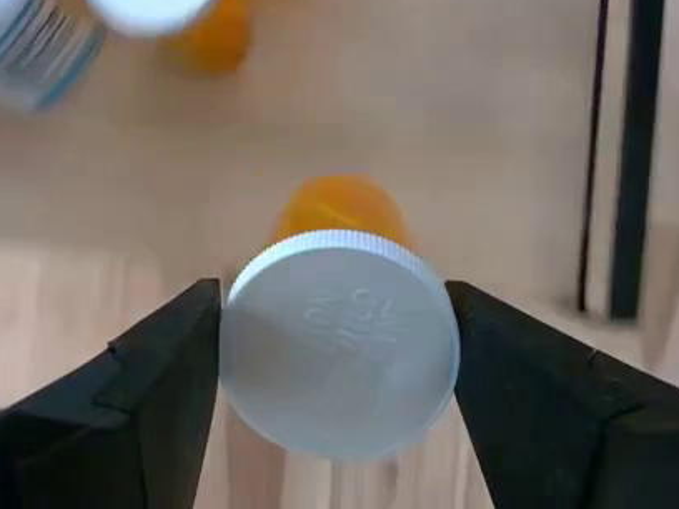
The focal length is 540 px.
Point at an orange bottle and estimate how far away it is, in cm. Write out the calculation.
Position in the image: (338, 341)
Opposite edges: (250, 262), (449, 398)
Apparent size = √((449 − 250)² + (398 − 262)²) = 241 px
Actual size ≈ 4.2 cm
Depth = focal length × actual size / apparent size = 540 × 4.2 / 241 = 9.4 cm
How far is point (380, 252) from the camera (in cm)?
8.8
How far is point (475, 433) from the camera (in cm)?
9.1
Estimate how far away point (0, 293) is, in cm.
28.0
